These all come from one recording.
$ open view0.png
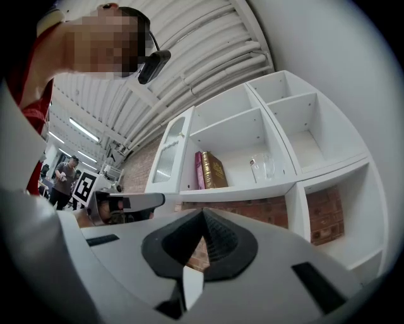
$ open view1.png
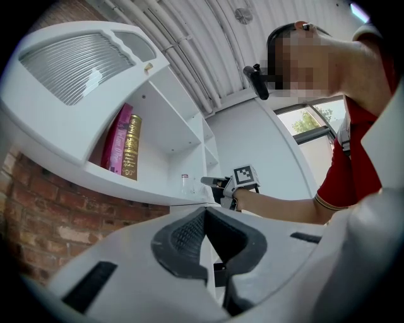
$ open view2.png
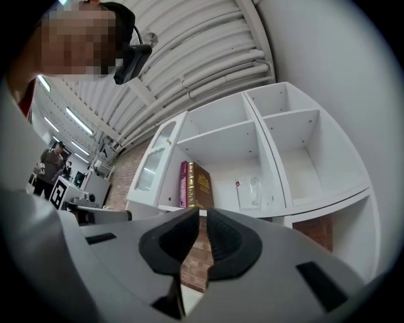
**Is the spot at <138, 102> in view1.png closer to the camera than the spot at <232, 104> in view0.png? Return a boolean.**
True

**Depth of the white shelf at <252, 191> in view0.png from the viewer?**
Approximately 260 millimetres

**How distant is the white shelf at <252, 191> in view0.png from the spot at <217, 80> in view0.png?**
Approximately 1260 millimetres

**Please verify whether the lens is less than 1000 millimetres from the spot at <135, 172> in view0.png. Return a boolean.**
False

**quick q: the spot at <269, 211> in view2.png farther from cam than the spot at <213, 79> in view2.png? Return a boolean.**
False

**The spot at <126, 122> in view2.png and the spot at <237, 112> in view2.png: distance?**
Approximately 2754 millimetres

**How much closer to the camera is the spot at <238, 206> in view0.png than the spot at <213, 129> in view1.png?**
965 millimetres

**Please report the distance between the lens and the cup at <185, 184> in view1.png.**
Approximately 467 millimetres

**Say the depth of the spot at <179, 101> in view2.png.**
Approximately 1170 millimetres

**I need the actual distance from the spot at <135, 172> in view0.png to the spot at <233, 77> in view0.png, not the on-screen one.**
Approximately 2442 millimetres

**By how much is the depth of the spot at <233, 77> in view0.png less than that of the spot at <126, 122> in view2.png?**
1120 millimetres

